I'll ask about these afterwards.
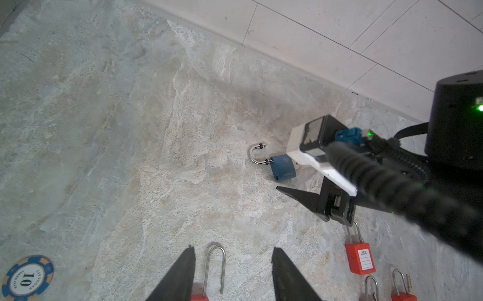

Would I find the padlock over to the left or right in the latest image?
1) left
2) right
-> 2
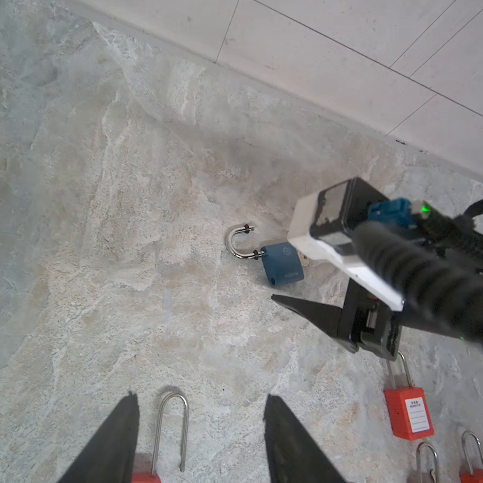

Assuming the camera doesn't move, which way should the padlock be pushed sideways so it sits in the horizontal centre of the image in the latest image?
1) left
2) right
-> 1
